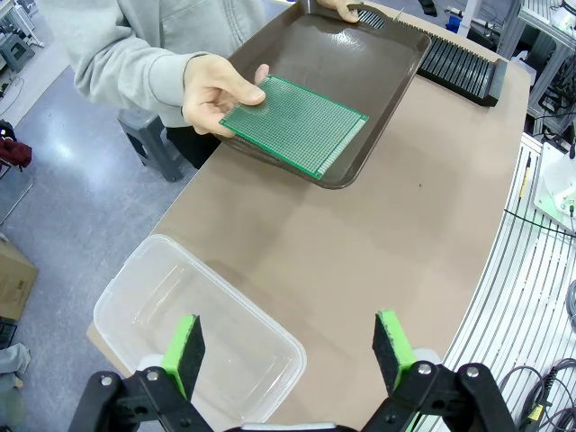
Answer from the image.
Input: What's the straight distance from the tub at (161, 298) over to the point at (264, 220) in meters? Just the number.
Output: 0.244
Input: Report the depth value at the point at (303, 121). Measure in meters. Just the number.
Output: 0.332
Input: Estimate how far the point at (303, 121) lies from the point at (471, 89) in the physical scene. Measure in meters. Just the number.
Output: 0.580
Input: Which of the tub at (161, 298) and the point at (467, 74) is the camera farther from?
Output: point at (467, 74)
